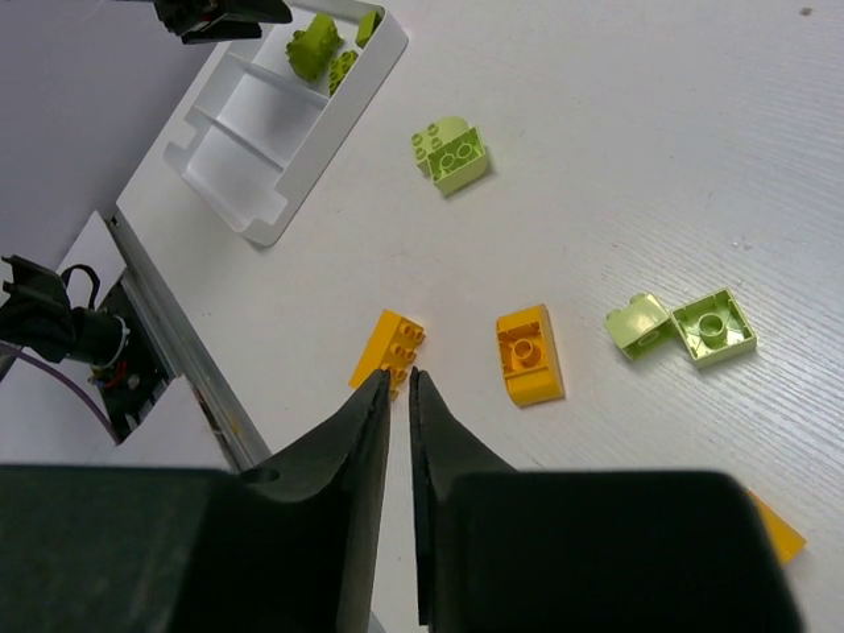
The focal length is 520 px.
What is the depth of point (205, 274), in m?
0.595
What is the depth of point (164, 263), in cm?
65.4
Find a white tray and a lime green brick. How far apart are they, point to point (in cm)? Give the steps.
White tray: at (271, 128), depth ≈ 60.5 cm
Lime green brick: at (640, 326), depth ≈ 28.6 cm
Difference across the image ≈ 37.8 cm
Depth difference = 60.5 - 28.6 = 31.9 cm
Distance = √(difference across the image² + depth difference²) = √(37.8² + 31.9²) = 49.5 cm
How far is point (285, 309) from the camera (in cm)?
50.0
